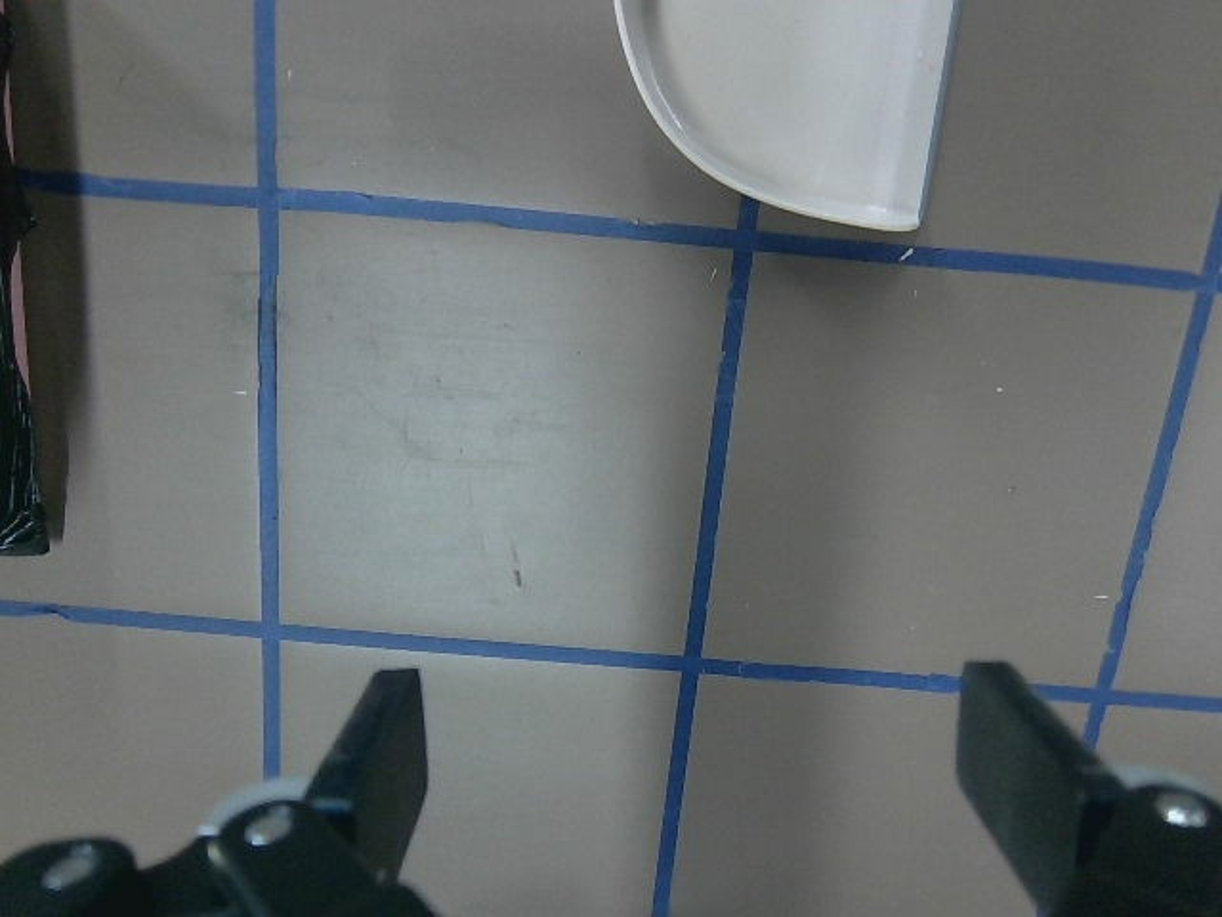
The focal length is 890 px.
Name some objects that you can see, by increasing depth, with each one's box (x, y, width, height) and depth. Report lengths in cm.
white plastic tray: [615, 0, 342, 231], 43.2 cm
black plastic-wrapped object: [0, 13, 50, 543], 45.7 cm

